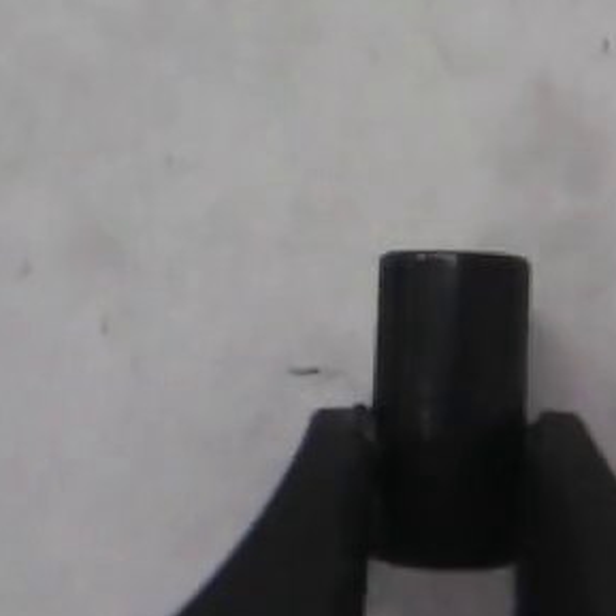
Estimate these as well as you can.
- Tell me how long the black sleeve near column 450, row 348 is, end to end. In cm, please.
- 3.4 cm
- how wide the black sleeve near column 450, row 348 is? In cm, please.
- 1.7 cm
